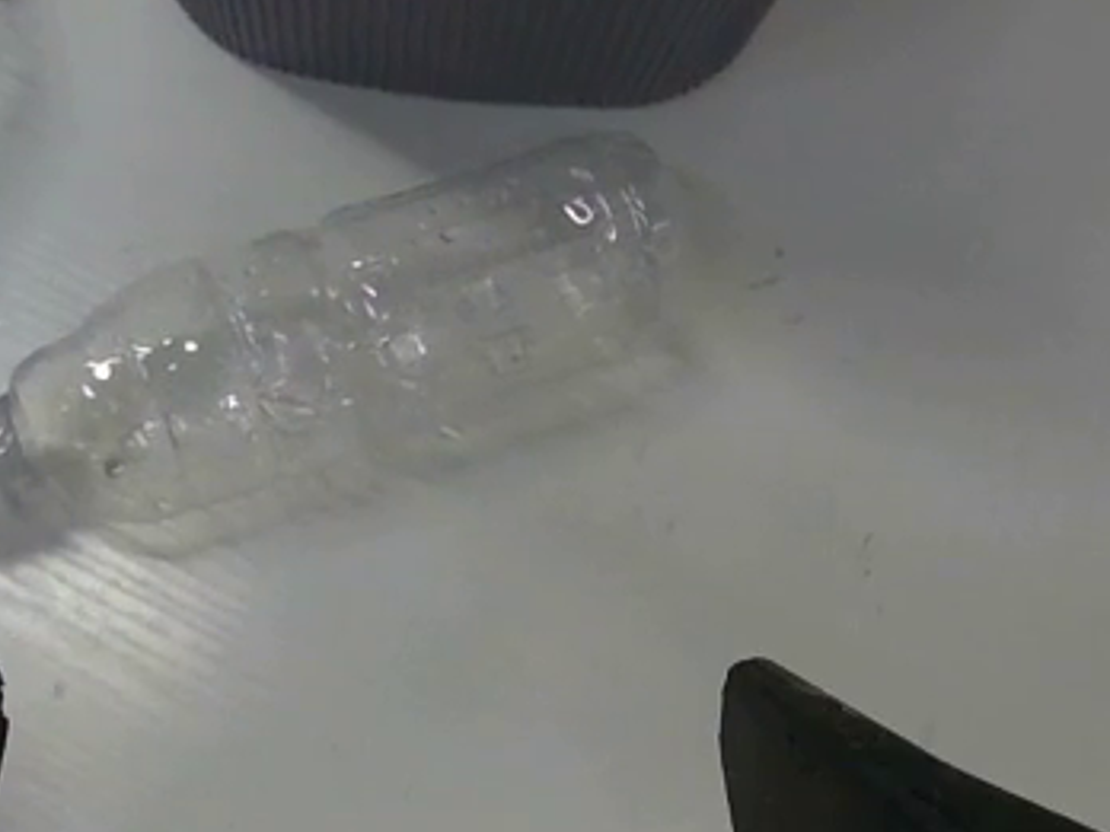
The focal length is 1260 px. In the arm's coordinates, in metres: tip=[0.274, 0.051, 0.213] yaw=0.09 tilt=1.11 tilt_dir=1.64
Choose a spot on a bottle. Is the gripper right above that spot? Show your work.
Bottle: pixel (451, 317)
Where the gripper would land: (357, 762)
Gap right in the image: about 0.026 m
Gap up in the image: about 0.125 m
Image right, in the arm's axes = (cos(yaw), sin(yaw)) = (cos(0.09), sin(0.09)) = (0.996, 0.090)
Image up, in the arm's axes = (-sin(yaw), cos(yaw)) = (-0.090, 0.996)
Move = gap right * image right + gap up * image up = 0.026 * (0.996, 0.090) + 0.125 * (-0.090, 0.996) = (0.015, 0.127) m
New position = tip + move = (0.274, 0.051) + (0.015, 0.127) = (0.289, 0.178) m
Distance to move = sqrt(0.015^2 + 0.127^2) = 0.128 m
Lined up (within 0.02 m)? 0.128 >= 0.02, so no
